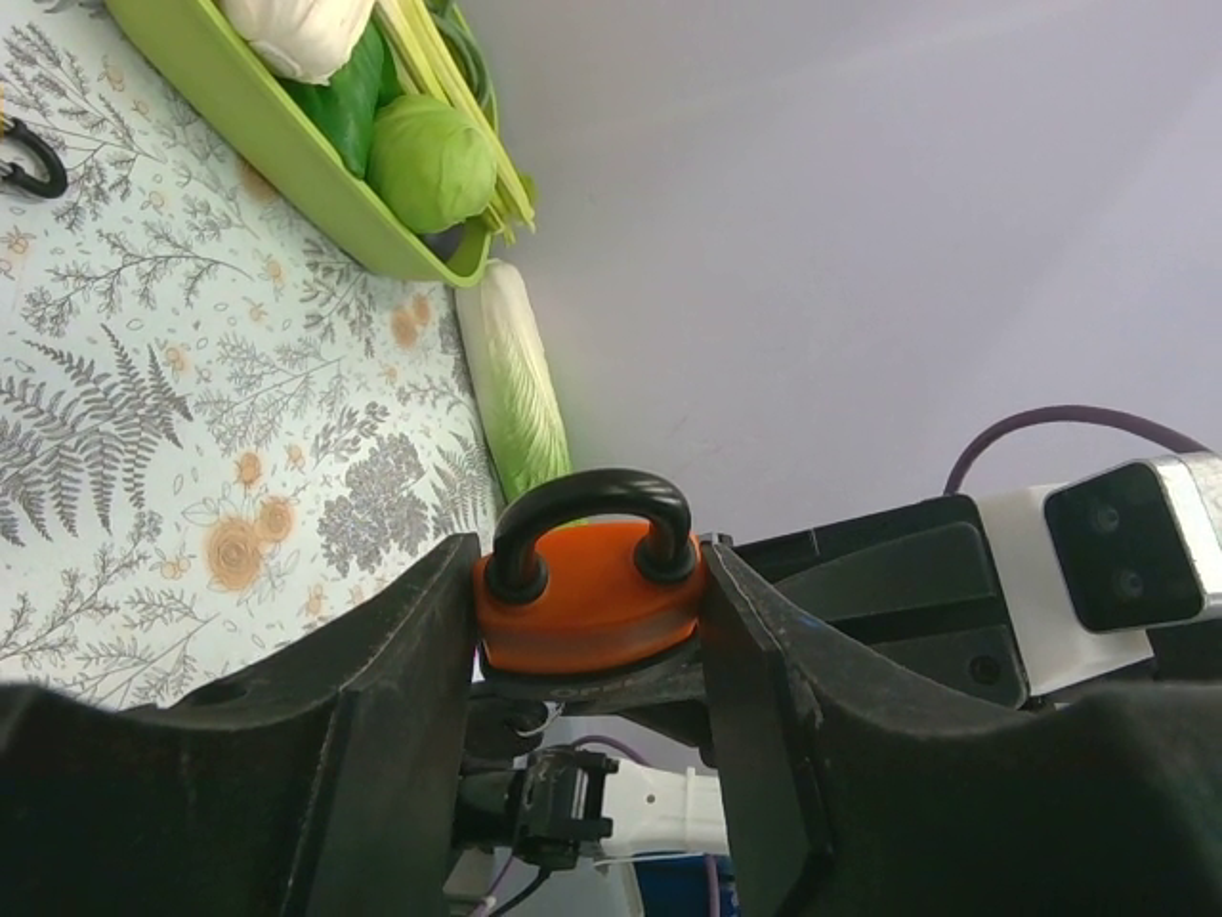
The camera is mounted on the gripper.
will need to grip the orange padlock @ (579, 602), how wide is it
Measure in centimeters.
4.0 cm.

